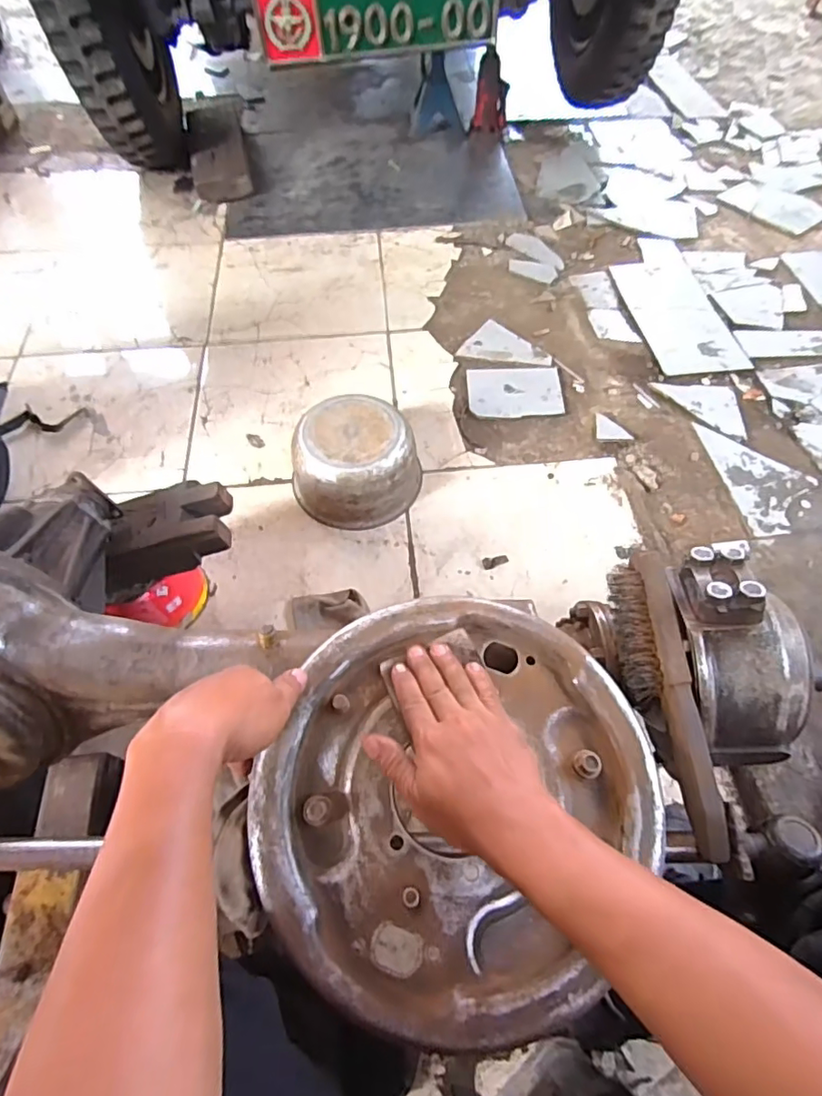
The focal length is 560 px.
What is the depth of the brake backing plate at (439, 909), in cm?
42.4
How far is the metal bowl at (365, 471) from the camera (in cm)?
97.5
